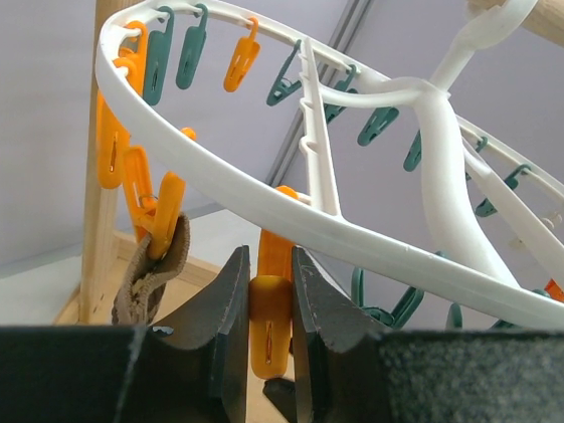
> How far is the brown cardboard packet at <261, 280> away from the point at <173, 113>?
No brown cardboard packet in view.
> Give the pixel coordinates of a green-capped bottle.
No green-capped bottle in this image.
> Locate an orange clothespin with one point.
<270, 315>
